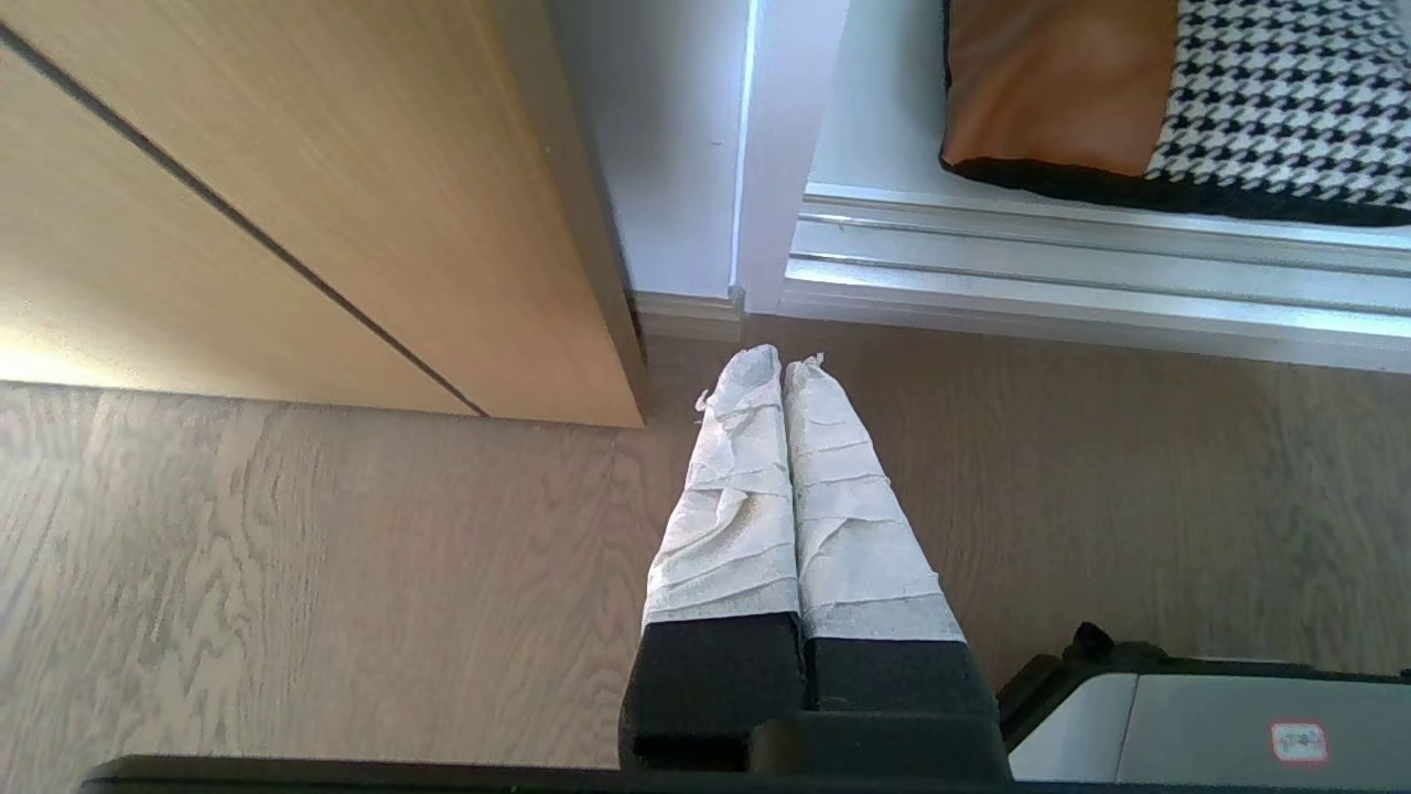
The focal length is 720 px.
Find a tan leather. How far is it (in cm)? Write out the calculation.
Pixel: (1061, 62)
Endpoints: (952, 77), (1168, 88)
Span in the image = √((1168 − 952)² + (88 − 77)²) = 216 px
Real span ≈ 17.8 cm
Distance from the camera = focal length × real span ÷ span in the image = 720 × 17.8 ÷ 216 = 59.3 cm
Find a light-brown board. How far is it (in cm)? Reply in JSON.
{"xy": [345, 111], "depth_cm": 25.3}
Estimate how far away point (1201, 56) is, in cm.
60.4
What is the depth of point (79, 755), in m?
0.65
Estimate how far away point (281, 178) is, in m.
0.30
